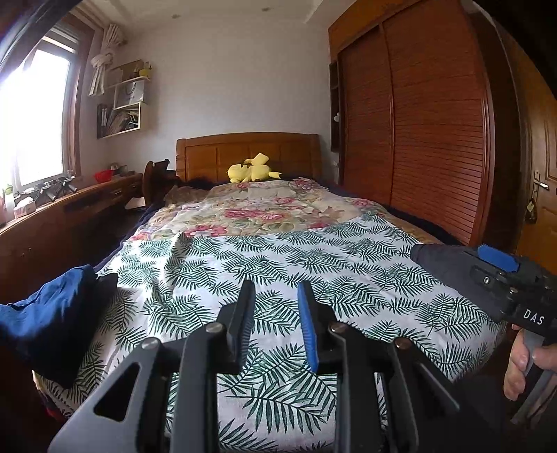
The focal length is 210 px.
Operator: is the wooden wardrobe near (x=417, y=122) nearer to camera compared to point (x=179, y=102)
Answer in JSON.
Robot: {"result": true}
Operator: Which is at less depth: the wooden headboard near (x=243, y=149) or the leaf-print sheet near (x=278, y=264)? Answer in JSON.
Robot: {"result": "leaf-print sheet"}
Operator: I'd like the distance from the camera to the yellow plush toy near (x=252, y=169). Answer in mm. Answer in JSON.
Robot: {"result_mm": 1869}
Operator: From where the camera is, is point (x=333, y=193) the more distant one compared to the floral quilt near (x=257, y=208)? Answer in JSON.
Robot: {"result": true}
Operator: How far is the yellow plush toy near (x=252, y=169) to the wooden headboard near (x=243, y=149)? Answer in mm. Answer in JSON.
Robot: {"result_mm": 278}
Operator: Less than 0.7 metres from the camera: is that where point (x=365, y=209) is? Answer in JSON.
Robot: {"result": false}
